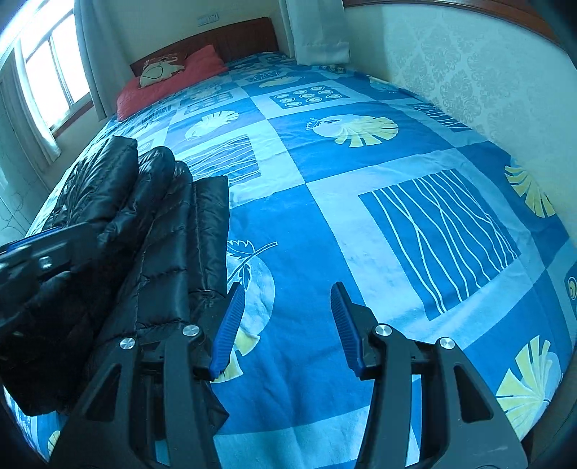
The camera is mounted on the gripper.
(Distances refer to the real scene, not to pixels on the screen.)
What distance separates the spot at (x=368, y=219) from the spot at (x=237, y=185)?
~16.2 centimetres
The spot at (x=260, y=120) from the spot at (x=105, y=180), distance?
~32.5 centimetres
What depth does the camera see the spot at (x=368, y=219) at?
~20.4 centimetres
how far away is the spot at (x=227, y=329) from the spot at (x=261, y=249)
~12.4 centimetres
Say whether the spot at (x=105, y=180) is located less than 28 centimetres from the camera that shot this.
yes
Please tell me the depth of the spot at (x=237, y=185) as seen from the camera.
~27.0 centimetres
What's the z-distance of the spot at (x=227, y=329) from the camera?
~8.4 centimetres
